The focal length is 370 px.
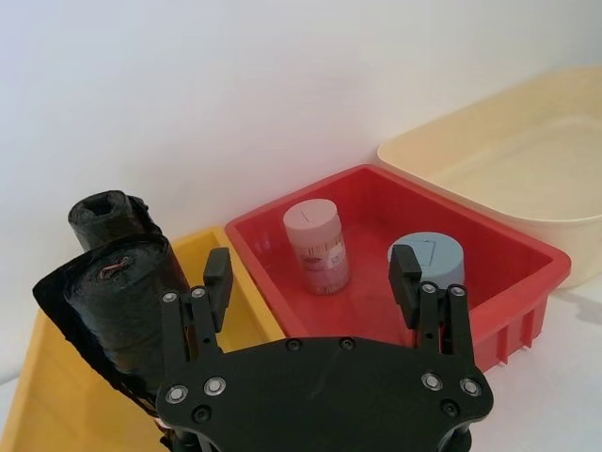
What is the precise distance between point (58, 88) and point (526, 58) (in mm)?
588

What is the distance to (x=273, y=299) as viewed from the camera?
28.2 centimetres

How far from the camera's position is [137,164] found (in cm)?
33.8

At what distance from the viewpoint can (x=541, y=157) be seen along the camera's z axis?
0.53 meters

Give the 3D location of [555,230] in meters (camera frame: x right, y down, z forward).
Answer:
(0.197, 0.002, 0.283)

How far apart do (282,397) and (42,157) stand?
30.7 centimetres

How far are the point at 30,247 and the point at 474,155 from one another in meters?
0.55

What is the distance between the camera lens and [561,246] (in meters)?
0.29

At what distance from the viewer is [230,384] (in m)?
0.10

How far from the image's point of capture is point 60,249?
1.075ft

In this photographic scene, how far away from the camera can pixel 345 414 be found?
9.3 centimetres

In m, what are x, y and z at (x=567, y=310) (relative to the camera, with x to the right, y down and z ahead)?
(0.228, 0.071, 0.312)

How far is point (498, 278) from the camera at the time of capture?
30.5 centimetres

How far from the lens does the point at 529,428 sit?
0.771 ft

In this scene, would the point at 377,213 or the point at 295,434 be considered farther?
the point at 377,213

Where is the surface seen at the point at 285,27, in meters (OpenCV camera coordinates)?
(-0.015, -0.198, 0.365)

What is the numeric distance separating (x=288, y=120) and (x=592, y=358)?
0.34 meters

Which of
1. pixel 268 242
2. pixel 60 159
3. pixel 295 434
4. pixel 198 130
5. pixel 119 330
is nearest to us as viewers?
pixel 295 434

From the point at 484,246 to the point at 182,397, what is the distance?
10.99 inches

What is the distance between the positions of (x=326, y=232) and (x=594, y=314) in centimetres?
23.4

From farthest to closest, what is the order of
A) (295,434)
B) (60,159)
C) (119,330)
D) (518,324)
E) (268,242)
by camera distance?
(268,242)
(60,159)
(518,324)
(119,330)
(295,434)

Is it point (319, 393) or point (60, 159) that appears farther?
point (60, 159)
